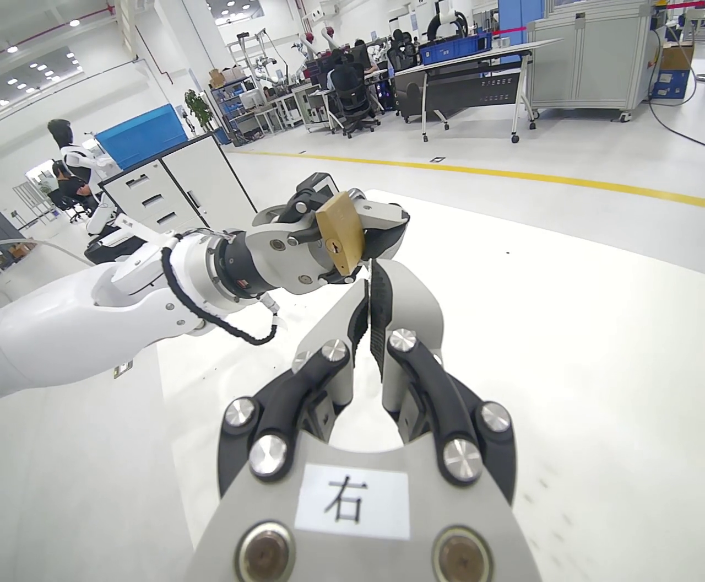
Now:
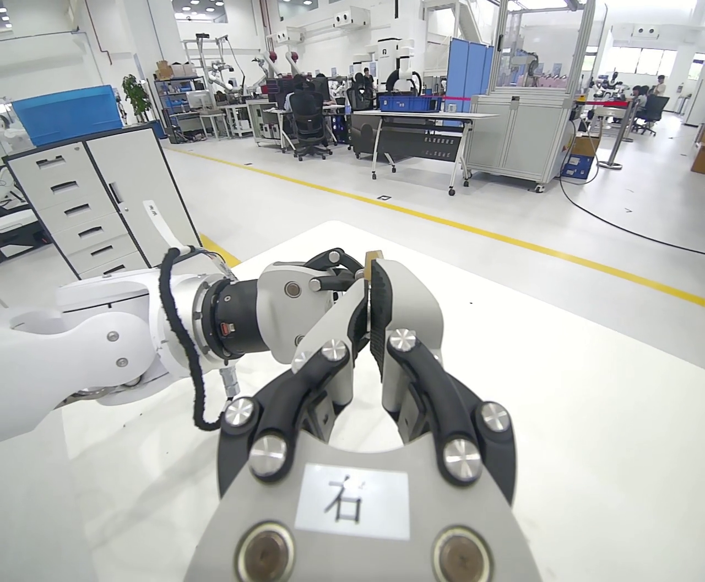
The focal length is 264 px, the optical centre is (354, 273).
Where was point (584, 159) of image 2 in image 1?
[678, 74]
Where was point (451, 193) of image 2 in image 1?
[515, 140]
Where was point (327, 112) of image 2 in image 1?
[371, 81]
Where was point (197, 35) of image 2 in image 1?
[238, 36]
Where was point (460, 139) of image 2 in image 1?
[519, 75]
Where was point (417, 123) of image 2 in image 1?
[467, 68]
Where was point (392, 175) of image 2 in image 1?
[446, 133]
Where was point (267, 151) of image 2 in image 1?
[318, 135]
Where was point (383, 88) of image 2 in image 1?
[425, 39]
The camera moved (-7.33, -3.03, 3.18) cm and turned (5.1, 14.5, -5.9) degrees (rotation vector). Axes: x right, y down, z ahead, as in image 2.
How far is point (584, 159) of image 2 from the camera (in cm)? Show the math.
Match in image 1: (678, 74)
Lens distortion: too large to triangulate
Estimated depth ≈ 263.1 cm
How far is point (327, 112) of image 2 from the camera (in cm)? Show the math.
Match in image 1: (371, 81)
Lens distortion: small
Without the rotation = (371, 81) rotated by (-5.1, -14.5, 5.9) degrees = (322, 113)
Parallax in x = 322 - 327 = -5 px, too small to triangulate
Estimated depth ≈ 453.0 cm
